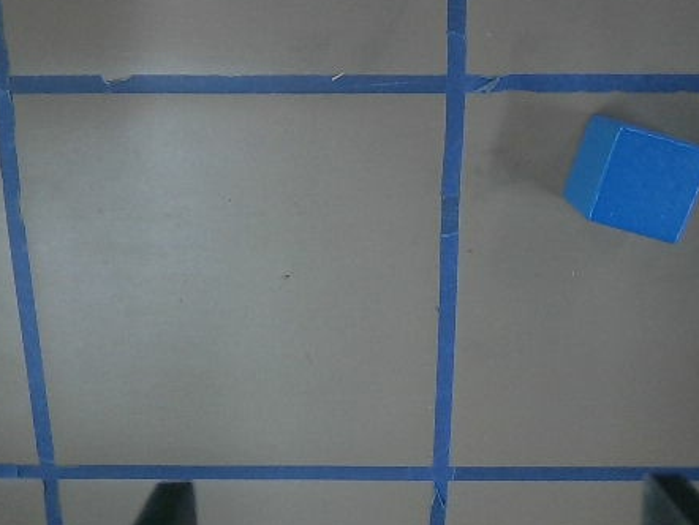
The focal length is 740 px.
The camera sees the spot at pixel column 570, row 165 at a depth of 402 millimeters.
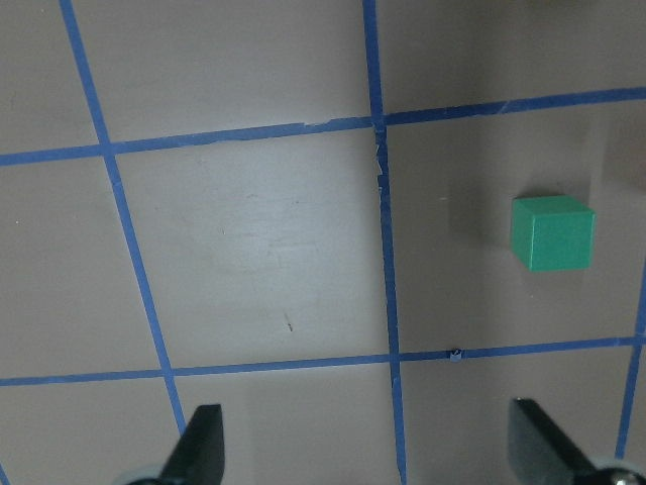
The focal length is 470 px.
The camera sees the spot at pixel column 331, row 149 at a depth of 404 millimeters.
